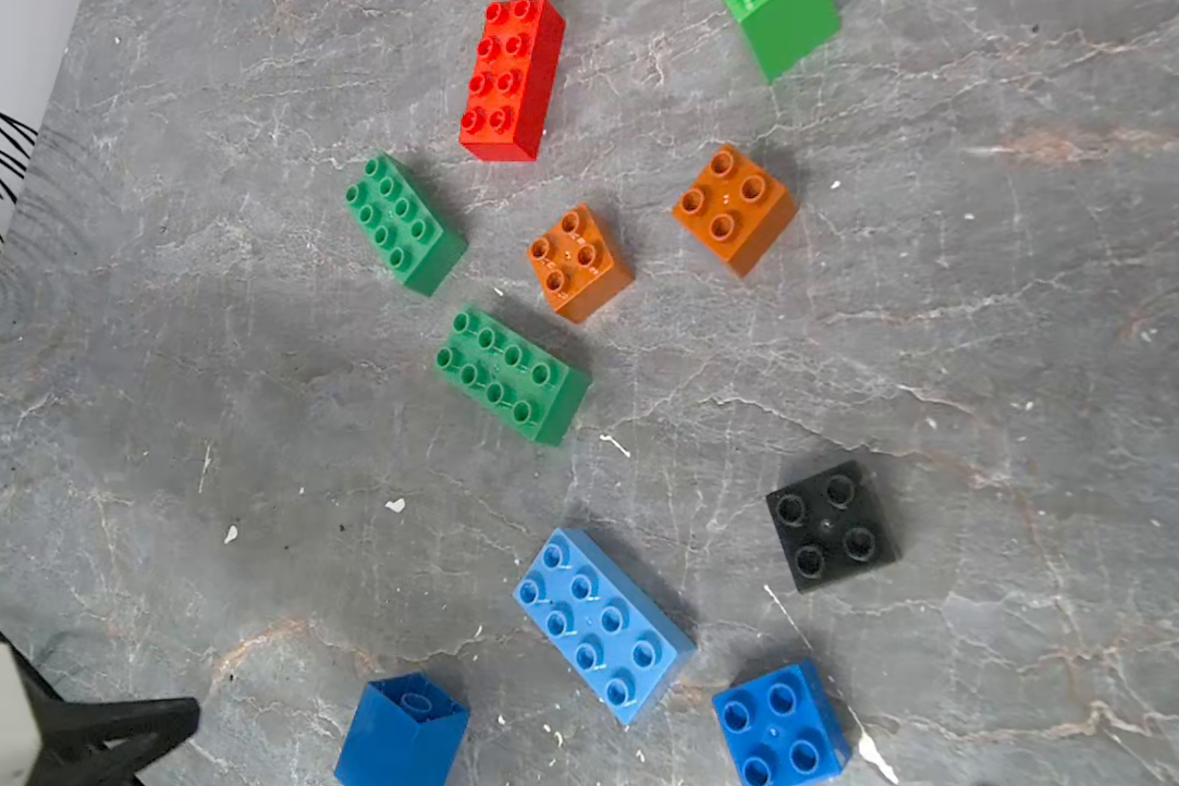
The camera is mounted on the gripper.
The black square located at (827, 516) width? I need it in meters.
approx. 0.032 meters
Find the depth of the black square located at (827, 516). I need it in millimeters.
approx. 233 millimeters
